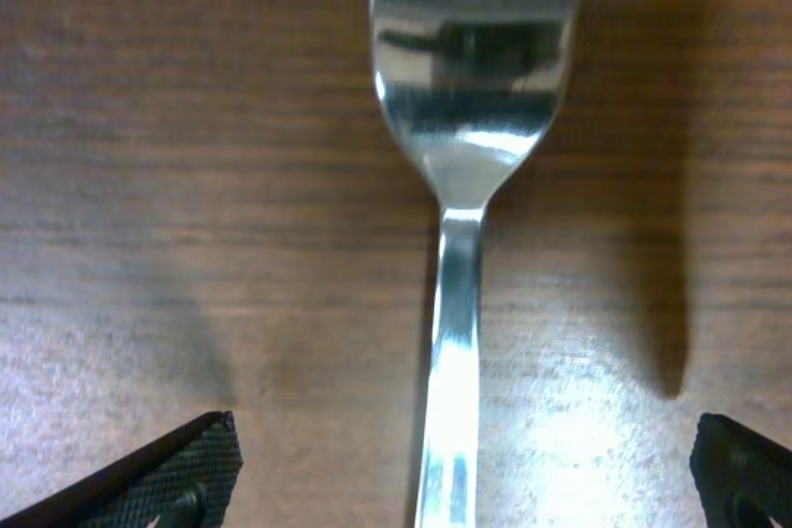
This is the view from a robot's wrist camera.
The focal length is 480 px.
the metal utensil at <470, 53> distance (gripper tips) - 7.0 centimetres
